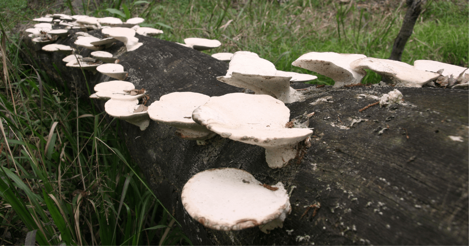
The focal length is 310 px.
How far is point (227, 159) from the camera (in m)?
0.386
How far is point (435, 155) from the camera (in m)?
0.266
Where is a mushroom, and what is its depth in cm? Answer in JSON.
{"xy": [253, 123], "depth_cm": 33.3}
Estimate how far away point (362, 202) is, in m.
0.272
